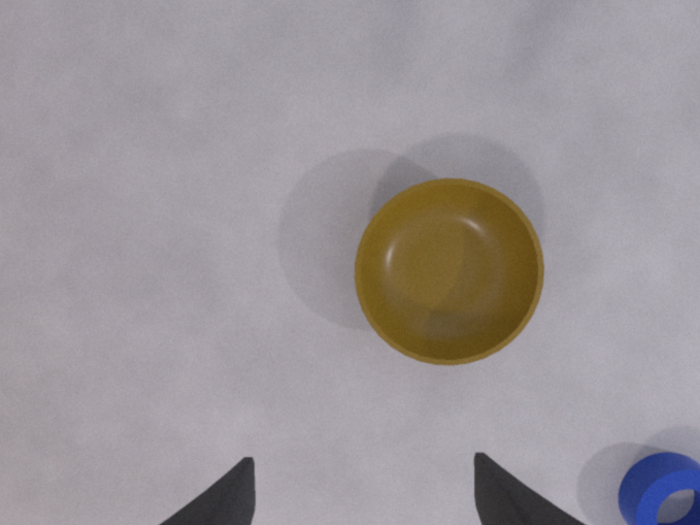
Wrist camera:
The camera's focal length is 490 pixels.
The surface at (464,361) lies at roughly 9.8 in from the camera.
The bowl located at (448,271) lies at roughly 10.5 in from the camera.
The surface at (46,473) lies at roughly 11.5 in from the camera.
The surface at (54,265) lies at roughly 11.0 in from the camera.
